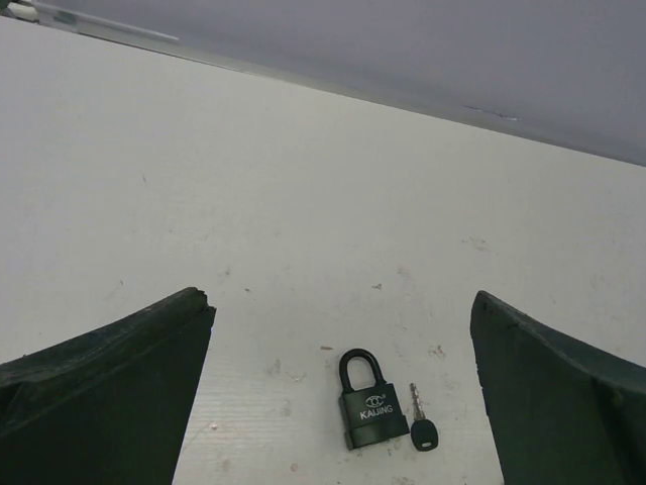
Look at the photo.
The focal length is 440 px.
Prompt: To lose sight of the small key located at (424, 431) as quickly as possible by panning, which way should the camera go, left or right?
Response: left

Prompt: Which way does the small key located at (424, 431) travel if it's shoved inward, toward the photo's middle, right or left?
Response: left

